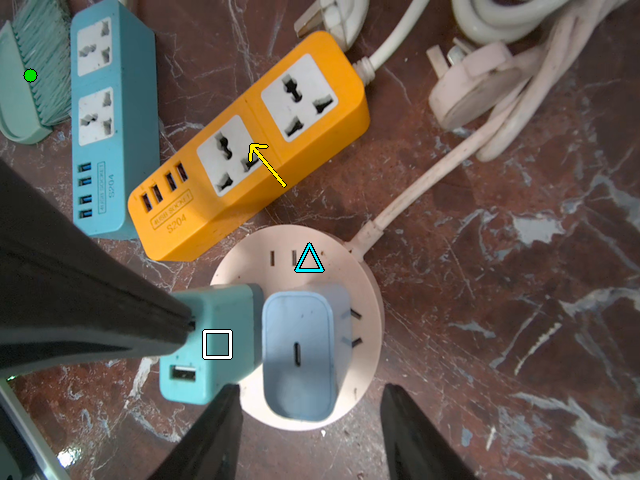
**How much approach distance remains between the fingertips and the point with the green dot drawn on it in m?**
Approx. 0.22 m.

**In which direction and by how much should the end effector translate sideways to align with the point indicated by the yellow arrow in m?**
Left: 0.04 m.

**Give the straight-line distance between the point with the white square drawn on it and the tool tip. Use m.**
Approx. 0.04 m.

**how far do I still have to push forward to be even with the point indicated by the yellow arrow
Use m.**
Approx. 0.10 m.

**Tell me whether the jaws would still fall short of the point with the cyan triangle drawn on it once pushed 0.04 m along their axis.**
Yes.

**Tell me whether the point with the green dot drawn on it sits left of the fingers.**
Yes.

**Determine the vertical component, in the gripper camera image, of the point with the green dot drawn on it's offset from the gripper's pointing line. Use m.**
Up: 0.11 m.

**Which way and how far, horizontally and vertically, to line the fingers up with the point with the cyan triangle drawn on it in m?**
Left: 0.00 m, up: 0.02 m.

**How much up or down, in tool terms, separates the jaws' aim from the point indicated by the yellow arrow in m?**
Up: 0.07 m.

